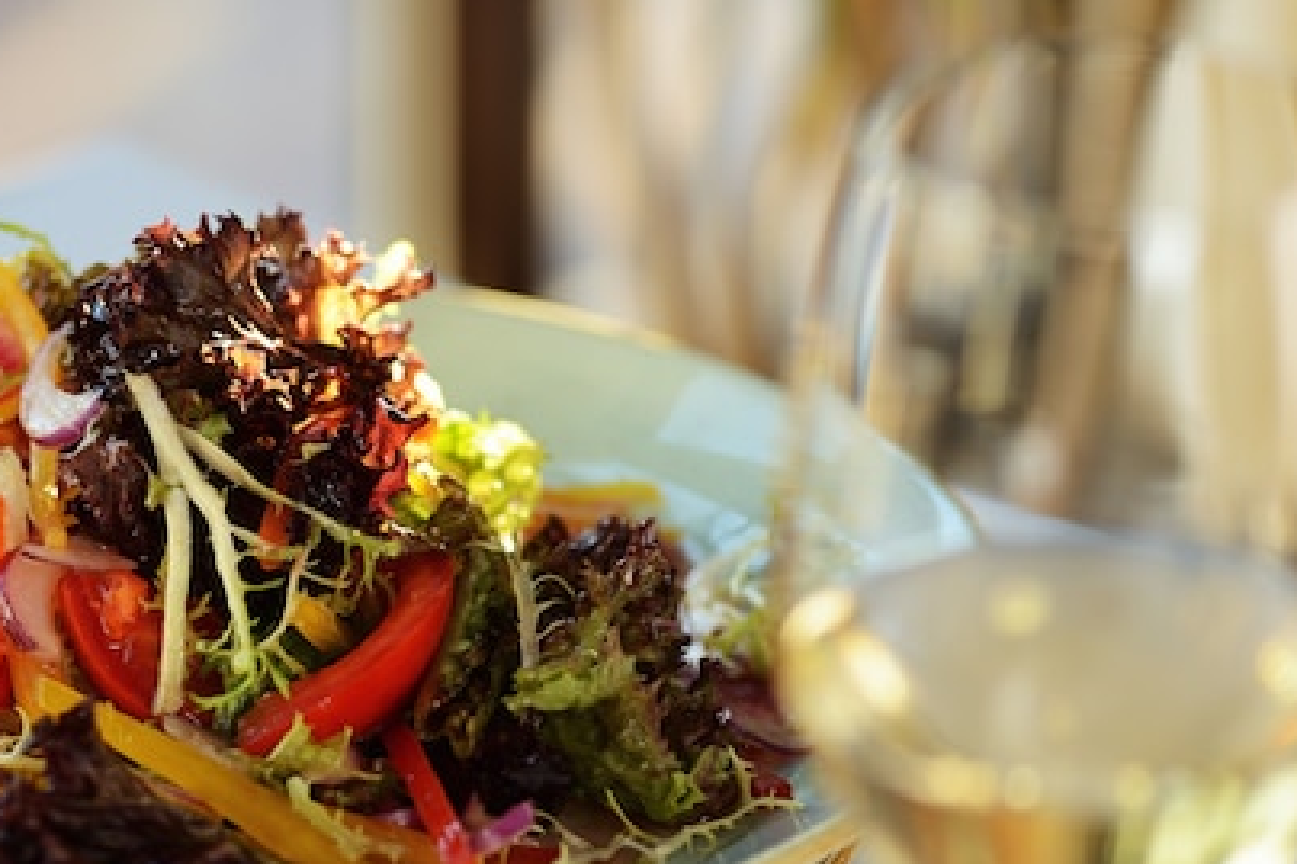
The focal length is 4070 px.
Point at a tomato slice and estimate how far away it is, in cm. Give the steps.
Pixel: (367, 663)
Edge pixels: (258, 756), (457, 576)
Span in the image = √((457 - 258)² + (756 - 576)²) = 268 px
Physical span ≈ 4.2 cm
Depth = focal length · physical span / span in the image = 4070 · 4.2 / 268 = 63.8 cm
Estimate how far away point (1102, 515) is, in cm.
50.4
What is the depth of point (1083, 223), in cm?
53.4
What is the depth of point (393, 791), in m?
0.626
